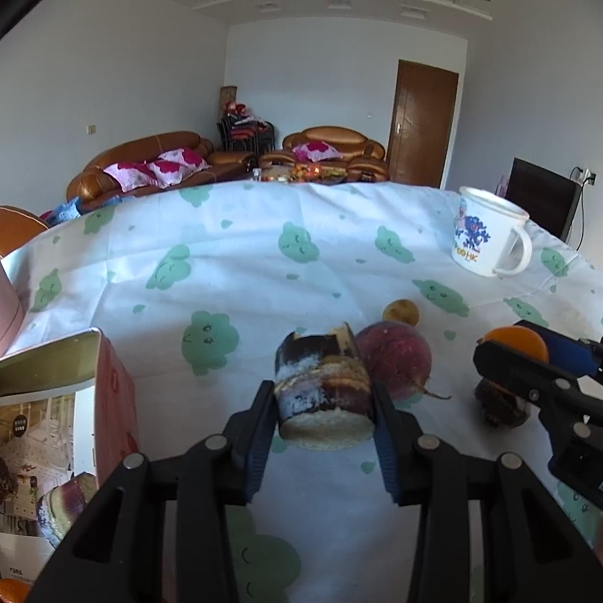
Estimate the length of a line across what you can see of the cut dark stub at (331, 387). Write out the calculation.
Actual size ≈ 3.5 cm
Endpoints: (275, 394), (369, 383)
Size in the image = √((369 − 275)² + (394 − 383)²) = 95 px
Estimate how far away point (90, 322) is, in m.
0.195
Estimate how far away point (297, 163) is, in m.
2.861
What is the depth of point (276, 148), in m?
3.672
